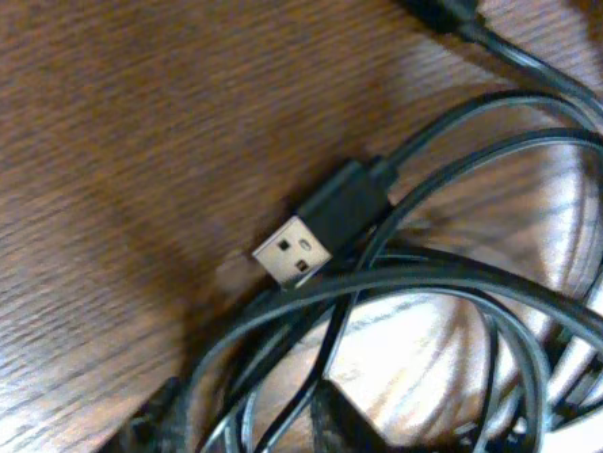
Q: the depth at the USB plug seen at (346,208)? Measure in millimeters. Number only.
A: 97
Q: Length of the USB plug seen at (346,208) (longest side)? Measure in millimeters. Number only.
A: 35
